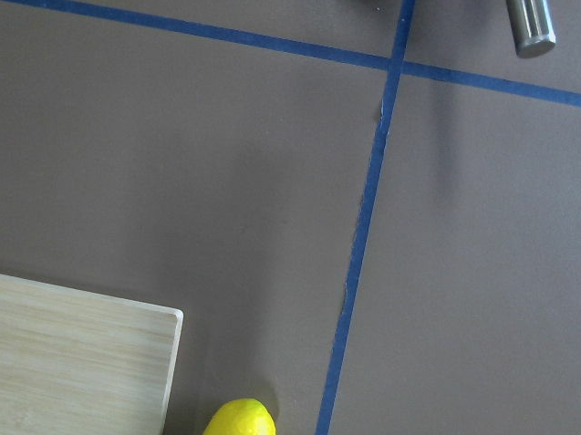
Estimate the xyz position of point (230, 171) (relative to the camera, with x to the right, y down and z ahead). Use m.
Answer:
(-0.048, -0.037, 0.340)

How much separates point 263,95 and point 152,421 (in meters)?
0.27

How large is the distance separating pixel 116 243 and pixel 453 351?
0.931 feet

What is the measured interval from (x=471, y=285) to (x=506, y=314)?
3.6cm

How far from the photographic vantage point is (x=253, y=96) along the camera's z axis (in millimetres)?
339

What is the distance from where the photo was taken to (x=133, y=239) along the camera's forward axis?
13.47 inches

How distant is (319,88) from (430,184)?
0.12 m

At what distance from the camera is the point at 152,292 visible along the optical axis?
34.1 cm

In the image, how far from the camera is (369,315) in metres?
0.34

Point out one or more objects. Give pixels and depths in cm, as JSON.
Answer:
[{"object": "metal handle", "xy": [531, 26], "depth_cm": 21.7}]

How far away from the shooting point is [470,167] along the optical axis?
33.3 centimetres

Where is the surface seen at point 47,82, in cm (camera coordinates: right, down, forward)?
(-19.8, -11.0, 34.4)

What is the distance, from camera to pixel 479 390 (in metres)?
0.33

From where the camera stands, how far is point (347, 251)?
13.25 inches

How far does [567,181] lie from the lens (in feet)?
1.09
